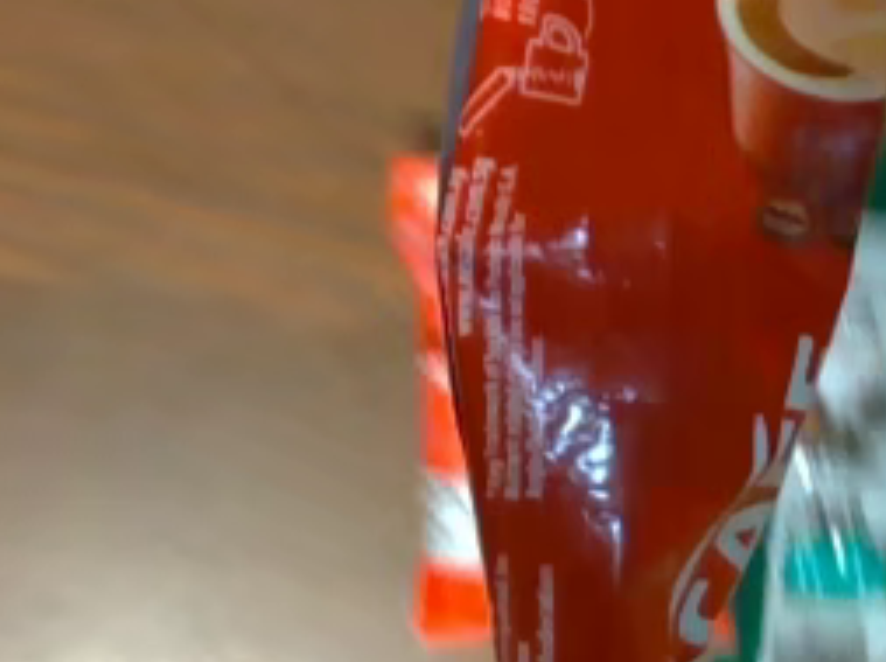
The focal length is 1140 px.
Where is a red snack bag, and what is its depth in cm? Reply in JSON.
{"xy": [677, 36], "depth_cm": 6.8}
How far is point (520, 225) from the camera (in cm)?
6.7
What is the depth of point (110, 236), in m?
0.390
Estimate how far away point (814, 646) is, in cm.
41.1
